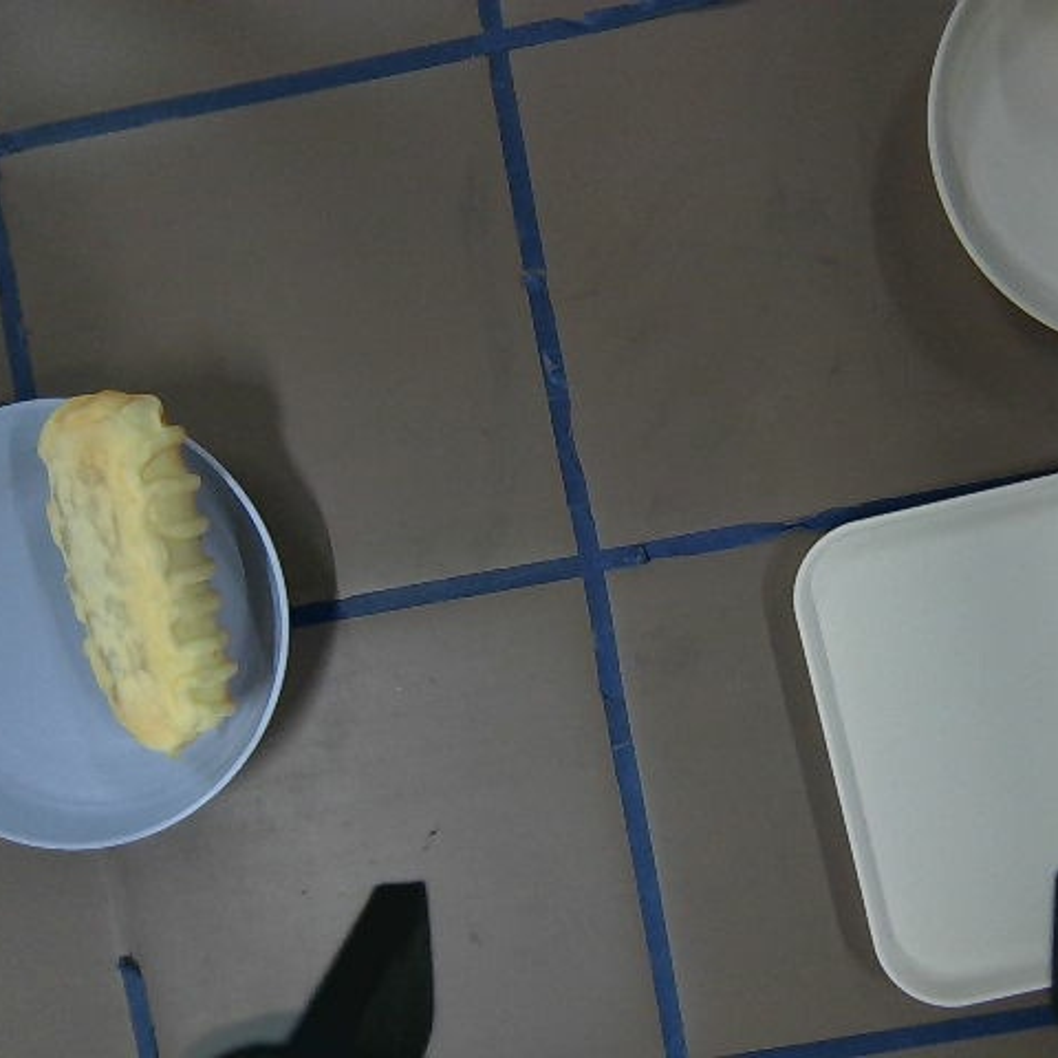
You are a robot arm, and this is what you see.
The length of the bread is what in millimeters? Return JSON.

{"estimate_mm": 154}

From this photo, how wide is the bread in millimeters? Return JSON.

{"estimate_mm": 61}

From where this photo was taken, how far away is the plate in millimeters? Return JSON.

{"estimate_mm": 475}

